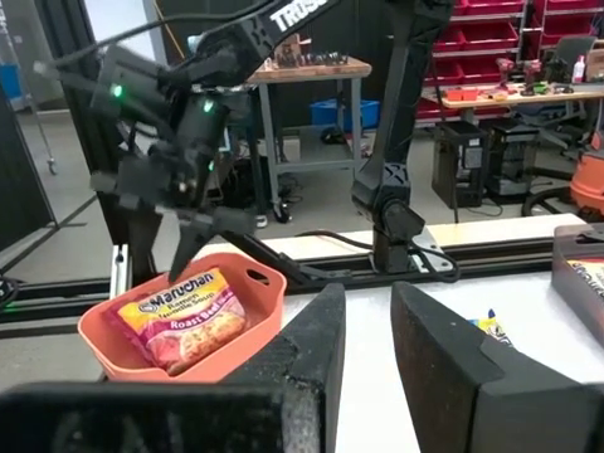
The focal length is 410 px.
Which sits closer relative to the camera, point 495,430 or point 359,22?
point 495,430

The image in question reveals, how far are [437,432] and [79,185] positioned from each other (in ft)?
14.34

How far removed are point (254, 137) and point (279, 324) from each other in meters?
2.32

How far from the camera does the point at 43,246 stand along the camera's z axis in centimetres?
294.2

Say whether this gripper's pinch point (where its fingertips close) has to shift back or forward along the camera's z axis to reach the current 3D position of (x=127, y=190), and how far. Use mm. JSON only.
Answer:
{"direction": "forward", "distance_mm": 281}

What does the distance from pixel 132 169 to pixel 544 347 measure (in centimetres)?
47.6

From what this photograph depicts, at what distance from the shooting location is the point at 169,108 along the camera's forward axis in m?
0.42

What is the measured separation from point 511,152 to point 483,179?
0.29 metres

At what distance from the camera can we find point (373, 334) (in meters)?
0.50

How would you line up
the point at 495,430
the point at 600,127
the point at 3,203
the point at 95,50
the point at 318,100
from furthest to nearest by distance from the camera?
the point at 318,100
the point at 3,203
the point at 600,127
the point at 95,50
the point at 495,430

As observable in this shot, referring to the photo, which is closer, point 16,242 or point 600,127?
point 600,127

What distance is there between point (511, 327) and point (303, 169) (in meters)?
2.42

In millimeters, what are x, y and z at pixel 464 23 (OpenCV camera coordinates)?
(1577, -1965, 3844)

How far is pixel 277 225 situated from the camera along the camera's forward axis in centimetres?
279.2

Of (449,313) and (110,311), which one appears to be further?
(110,311)

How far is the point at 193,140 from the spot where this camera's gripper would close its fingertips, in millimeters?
350

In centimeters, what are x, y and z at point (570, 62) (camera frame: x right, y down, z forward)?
(205.1, -125.5, 297.8)

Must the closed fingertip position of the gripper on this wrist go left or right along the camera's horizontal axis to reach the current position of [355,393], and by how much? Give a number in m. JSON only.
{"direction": "right", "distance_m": 0.039}

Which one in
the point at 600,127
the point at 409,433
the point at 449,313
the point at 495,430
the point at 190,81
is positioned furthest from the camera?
the point at 600,127

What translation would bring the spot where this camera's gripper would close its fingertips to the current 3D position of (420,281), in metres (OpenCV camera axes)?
(0.156, 0.060, 0.476)

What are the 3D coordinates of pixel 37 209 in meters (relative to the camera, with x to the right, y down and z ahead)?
(-1.916, -0.123, 3.060)

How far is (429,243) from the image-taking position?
636mm

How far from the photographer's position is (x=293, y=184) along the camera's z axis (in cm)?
330.1

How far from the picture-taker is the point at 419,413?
0.267 ft

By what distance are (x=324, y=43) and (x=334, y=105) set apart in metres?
0.66

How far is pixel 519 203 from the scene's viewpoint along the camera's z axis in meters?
2.80

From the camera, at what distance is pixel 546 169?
299.1 cm
